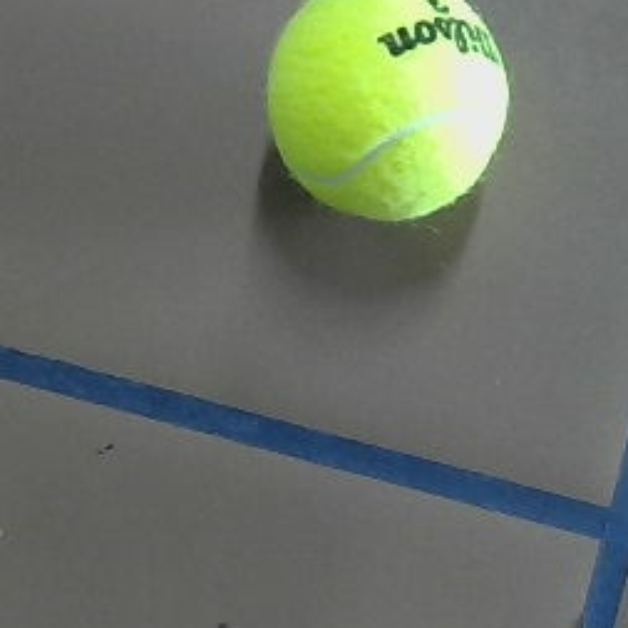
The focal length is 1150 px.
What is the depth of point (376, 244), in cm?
35.9
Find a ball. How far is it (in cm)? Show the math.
Location: (388, 75)
Endpoints: (266, 95), (507, 95)
Size in pixels = 507 - 266 = 241 px
True size ≈ 6.6 cm
Depth = focal length * true size / size in pixels = 1150 * 6.6 / 241 = 31.5 cm
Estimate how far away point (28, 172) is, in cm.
36.4
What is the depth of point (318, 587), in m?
0.351
